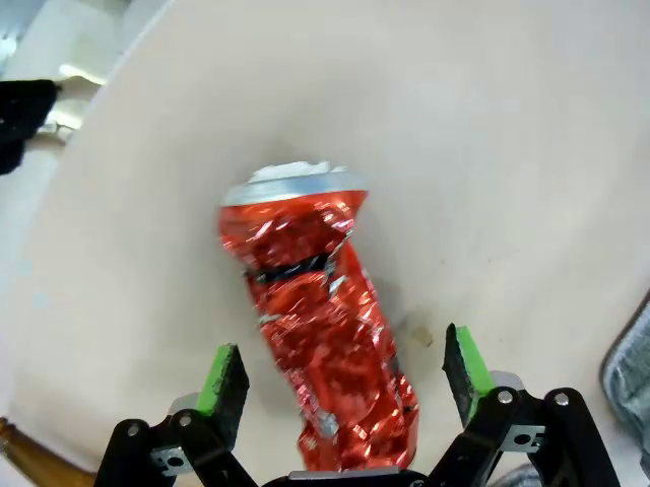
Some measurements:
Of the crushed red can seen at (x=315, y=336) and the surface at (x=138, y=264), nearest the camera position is the crushed red can seen at (x=315, y=336).
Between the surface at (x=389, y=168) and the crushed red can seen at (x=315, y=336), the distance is 7.5 cm.
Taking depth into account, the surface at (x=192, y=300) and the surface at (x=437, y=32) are 16.1 cm apart.
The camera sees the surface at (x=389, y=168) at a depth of 14.9 cm.
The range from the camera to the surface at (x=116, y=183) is 14.6 cm.
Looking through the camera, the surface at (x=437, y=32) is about 13.6 cm away.
